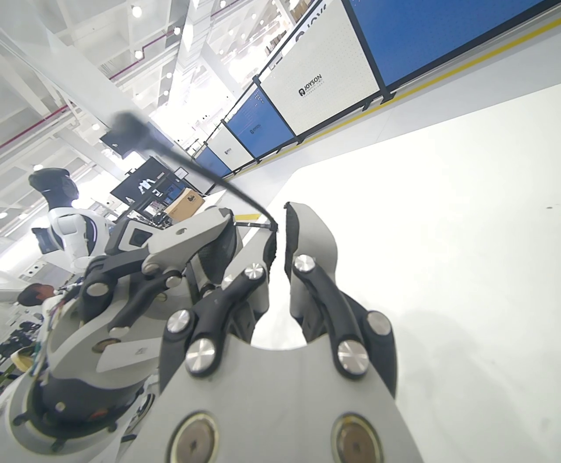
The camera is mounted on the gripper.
Tell me how far into the scene the spot at (187, 82) sits, measured from the camera.
Answer: around 6.41 m
What's the z-distance of the spot at (105, 160) from the camera?
Answer: around 6.00 m
Determine whether the spot at (359, 75) is located at a distance greater than 1 m from the camera.
Answer: yes
camera to the spot at (164, 27) distance pls
Answer: around 5.02 m
Distance from camera: which is greater, the spot at (411, 199) or the spot at (445, 11)?
Answer: the spot at (445, 11)
